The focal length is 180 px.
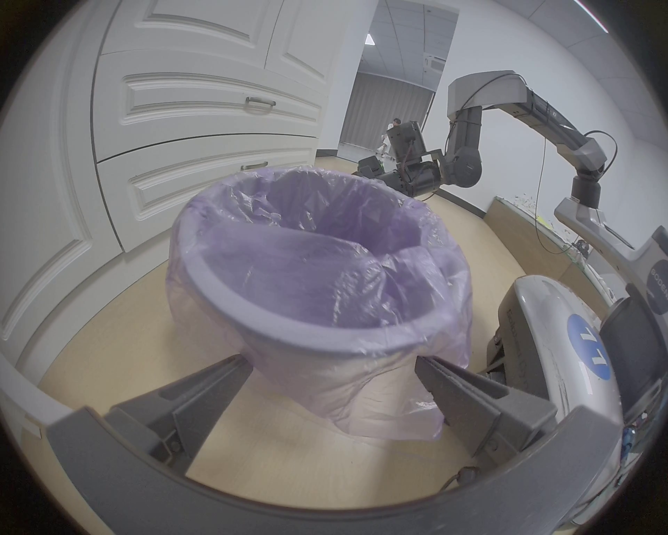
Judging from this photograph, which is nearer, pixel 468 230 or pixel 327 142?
pixel 468 230

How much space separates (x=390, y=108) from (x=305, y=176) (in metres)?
5.953

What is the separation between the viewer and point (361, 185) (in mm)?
225

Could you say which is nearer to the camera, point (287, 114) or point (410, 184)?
point (410, 184)

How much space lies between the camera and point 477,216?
6.122 feet

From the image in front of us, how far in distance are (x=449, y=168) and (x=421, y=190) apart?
0.060 m

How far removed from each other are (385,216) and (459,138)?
0.663 feet

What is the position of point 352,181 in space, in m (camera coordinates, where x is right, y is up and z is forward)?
(0.025, 0.115, 0.226)

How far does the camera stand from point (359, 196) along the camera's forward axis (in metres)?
0.230

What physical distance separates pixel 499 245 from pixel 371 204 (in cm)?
163.2

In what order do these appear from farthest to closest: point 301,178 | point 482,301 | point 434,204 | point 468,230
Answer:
1. point 434,204
2. point 468,230
3. point 482,301
4. point 301,178

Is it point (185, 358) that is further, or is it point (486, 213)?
point (486, 213)

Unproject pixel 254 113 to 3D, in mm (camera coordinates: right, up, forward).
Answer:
(-210, 409, 361)

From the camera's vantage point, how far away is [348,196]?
233 mm

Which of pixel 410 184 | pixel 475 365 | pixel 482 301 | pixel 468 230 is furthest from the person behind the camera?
pixel 468 230

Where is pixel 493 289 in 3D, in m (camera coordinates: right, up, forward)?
(0.671, -0.089, 0.602)

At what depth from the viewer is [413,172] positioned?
0.265 m

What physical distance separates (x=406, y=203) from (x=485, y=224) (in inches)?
89.81

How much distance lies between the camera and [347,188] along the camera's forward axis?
0.751ft

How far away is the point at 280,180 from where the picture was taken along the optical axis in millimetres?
192

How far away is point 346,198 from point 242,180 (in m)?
0.132

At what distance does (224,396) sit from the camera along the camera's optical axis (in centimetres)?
6.2

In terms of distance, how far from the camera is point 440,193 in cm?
197.0
